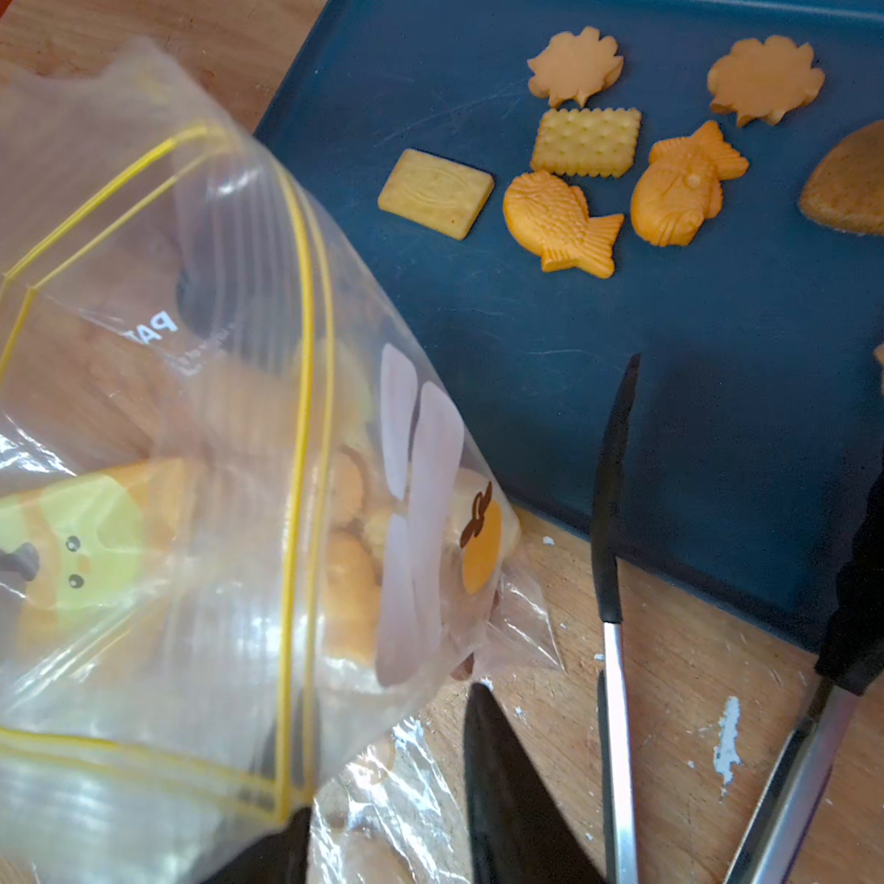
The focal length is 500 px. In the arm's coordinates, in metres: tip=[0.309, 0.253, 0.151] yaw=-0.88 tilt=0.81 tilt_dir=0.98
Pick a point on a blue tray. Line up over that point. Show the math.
Blue tray: at (733, 475)
Going straight down, the gripper lands at: (482, 648)
Gap right in the image ≈ 0.107 m
Gap up in the image ≈ 0.065 m
Image right, in the arm's axes = (cos(yaw), sin(yaw)) = (cos(-0.88), sin(-0.88)) = (0.637, -0.771)
Image up, in the arm's axes = (-sin(yaw), cos(yaw)) = (0.771, 0.637)
Move = gap right × image right + gap up × image up = 0.107 × (0.637, -0.771) + 0.065 × (0.771, 0.637) = (0.118, -0.041) m
New position = tip + move = (0.309, 0.253) + (0.118, -0.041) = (0.427, 0.212) m
Distance to move = √(0.118² + (-0.041)²) = 0.125 m
Lined up before the move (within 0.02 m)? 0.125 ≥ 0.02, so no
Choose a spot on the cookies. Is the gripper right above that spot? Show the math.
Cookies: at (588, 142)
Going straight down, the gripper lands at: (482, 648)
Gap right in the image ≈ 0.066 m
Gap up in the image ≈ 0.222 m
Image right, in the arm's axes = (cos(yaw), sin(yaw)) = (cos(-0.88), sin(-0.88)) = (0.637, -0.771)
Image up, in the arm's axes = (-sin(yaw), cos(yaw)) = (0.771, 0.637)
Move = gap right × image right + gap up × image up = 0.066 × (0.637, -0.771) + 0.222 × (0.771, 0.637) = (0.213, 0.091) m
New position = tip + move = (0.309, 0.253) + (0.213, 0.091) = (0.522, 0.344) m
Distance to move = √(0.213² + 0.091²) = 0.232 m
Lined up (within 0.02 m)? 0.232 ≥ 0.02, so no
